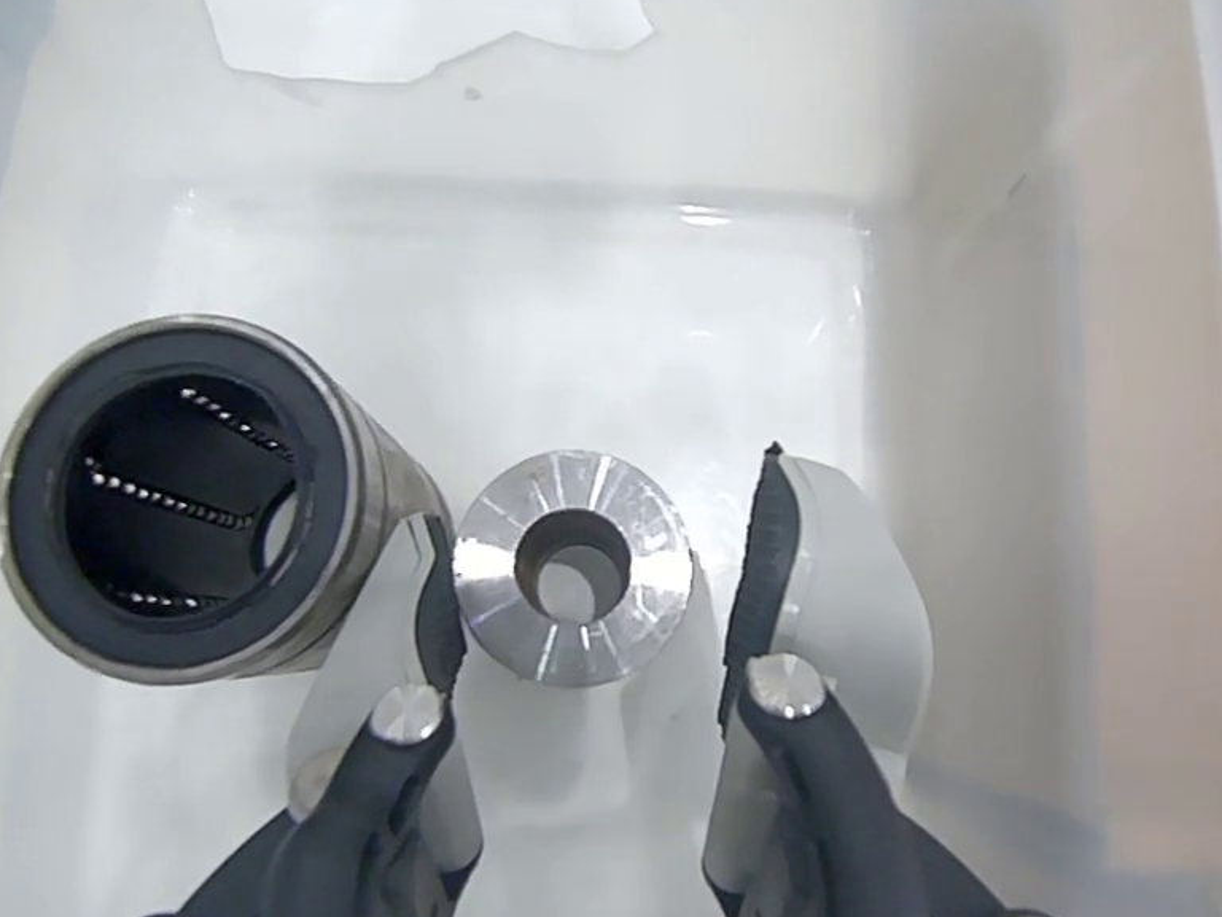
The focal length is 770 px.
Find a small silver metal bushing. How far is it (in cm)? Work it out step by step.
Position in the image: (614, 621)
Endpoints: (488, 484), (656, 653)
Size in pixels = √((656 - 488)² + (653 - 484)²) = 238 px
Physical size ≈ 3.9 cm
Distance from the camera = focal length × physical size / size in pixels = 770 × 3.9 / 238 = 12.6 cm
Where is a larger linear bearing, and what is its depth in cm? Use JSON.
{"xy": [177, 495], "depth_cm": 12.5}
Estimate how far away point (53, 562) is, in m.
0.101
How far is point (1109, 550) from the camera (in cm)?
10.5
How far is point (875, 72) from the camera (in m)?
0.145
